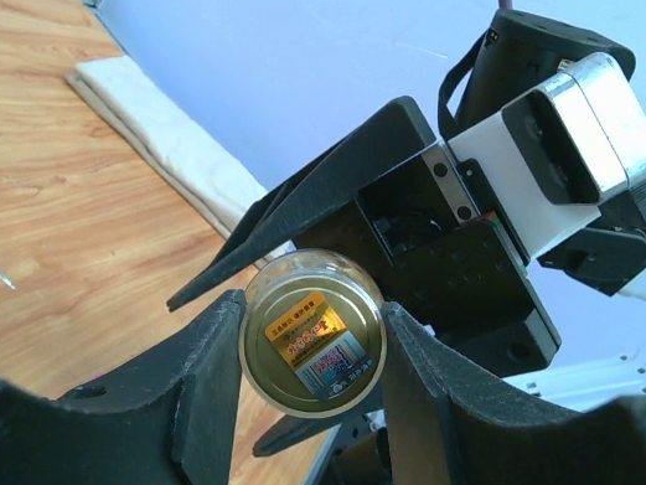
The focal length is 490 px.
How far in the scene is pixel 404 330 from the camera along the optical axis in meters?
0.117

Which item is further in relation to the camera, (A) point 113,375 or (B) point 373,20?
(B) point 373,20

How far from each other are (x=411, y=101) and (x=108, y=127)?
1.590 feet

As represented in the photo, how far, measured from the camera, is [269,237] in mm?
191

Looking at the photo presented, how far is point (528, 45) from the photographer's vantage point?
220 mm

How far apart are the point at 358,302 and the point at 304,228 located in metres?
0.071

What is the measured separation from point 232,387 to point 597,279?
23.8 cm

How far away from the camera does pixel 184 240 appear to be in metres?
0.543

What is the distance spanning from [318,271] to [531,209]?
104mm

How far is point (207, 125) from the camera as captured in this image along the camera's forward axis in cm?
79.4

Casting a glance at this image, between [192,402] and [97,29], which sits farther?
[97,29]

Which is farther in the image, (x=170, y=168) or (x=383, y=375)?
(x=170, y=168)

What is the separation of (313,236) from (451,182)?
0.065 m

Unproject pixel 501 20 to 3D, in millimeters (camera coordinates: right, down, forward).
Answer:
(84, -104, 228)

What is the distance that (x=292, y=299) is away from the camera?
0.414 ft

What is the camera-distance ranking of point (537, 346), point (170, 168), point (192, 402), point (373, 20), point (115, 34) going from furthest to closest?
point (115, 34)
point (373, 20)
point (170, 168)
point (537, 346)
point (192, 402)

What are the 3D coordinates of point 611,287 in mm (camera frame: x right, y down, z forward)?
(174, 27, 291)

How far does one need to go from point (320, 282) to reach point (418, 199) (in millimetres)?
95

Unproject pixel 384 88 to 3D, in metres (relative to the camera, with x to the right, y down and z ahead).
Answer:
(0.088, -0.220, 0.697)

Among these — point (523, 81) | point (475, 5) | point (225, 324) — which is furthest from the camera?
point (475, 5)

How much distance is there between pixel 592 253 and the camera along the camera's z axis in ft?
0.871

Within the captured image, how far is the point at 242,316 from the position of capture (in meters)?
0.133

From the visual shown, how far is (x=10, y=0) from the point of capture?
57.1cm
